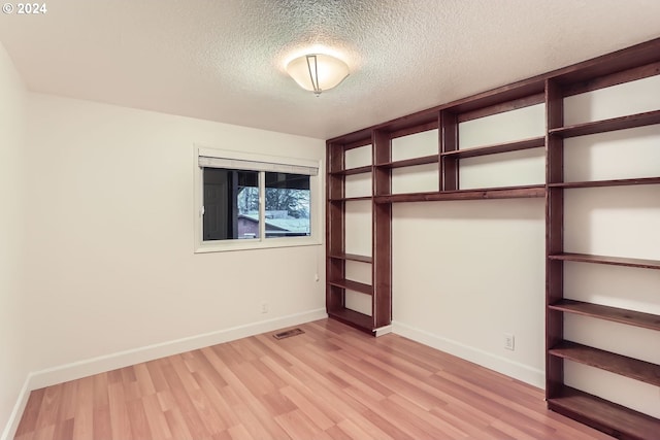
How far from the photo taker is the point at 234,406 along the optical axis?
91.7 inches

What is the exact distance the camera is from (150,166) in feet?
10.2

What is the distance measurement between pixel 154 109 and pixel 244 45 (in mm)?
1642

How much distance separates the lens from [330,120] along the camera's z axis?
342cm

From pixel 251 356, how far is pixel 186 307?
0.83m

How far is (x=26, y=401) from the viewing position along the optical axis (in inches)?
92.8

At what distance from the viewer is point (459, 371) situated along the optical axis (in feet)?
9.25

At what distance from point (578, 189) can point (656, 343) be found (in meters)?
1.07

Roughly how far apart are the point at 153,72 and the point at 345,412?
271 cm

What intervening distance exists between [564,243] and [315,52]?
2226 millimetres

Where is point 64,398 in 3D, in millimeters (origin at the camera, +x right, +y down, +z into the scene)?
(-1998, 1342, 2438)

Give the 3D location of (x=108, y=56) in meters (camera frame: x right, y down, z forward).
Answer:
(-1.37, -1.02, 2.01)

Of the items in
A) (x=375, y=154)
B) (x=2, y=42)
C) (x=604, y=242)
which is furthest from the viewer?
(x=375, y=154)

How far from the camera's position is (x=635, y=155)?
209cm

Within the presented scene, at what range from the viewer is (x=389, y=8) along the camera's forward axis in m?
1.56

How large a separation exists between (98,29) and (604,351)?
3.66 metres

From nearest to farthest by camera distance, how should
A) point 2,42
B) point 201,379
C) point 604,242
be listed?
point 2,42 < point 604,242 < point 201,379

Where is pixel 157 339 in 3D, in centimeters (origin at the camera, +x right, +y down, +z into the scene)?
(-167, 116, 313)

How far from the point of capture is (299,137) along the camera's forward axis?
13.5 feet

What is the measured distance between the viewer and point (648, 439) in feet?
6.06

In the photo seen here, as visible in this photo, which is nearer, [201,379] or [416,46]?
[416,46]

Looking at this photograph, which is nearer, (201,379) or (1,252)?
(1,252)

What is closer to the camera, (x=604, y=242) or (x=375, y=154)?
(x=604, y=242)
